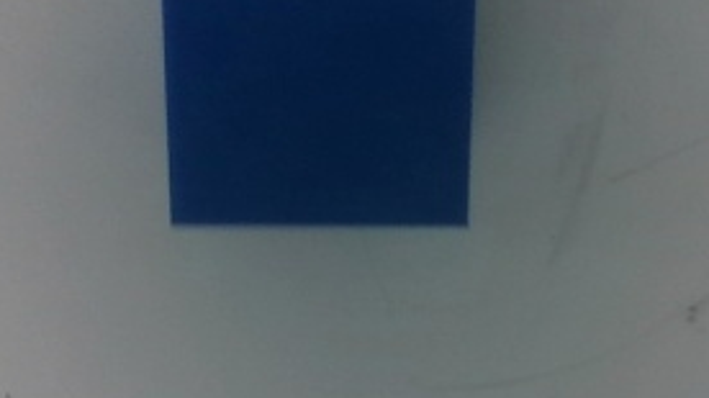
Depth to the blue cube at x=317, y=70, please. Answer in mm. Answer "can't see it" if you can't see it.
Estimated at 198 millimeters.

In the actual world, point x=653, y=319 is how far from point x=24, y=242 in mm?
I get 136 millimeters.

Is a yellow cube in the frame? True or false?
false

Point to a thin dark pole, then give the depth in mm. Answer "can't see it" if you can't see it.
can't see it

